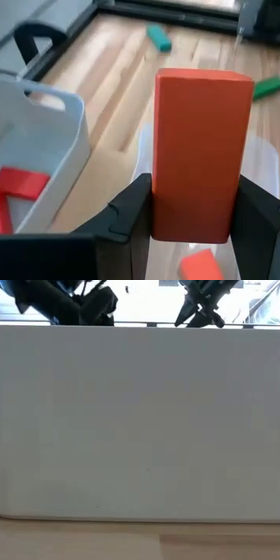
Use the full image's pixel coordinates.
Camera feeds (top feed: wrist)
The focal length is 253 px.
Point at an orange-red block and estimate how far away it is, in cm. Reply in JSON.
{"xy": [199, 152], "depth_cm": 8.1}
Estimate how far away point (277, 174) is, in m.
0.326
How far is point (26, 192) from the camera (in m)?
0.279
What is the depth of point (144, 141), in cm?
35.1
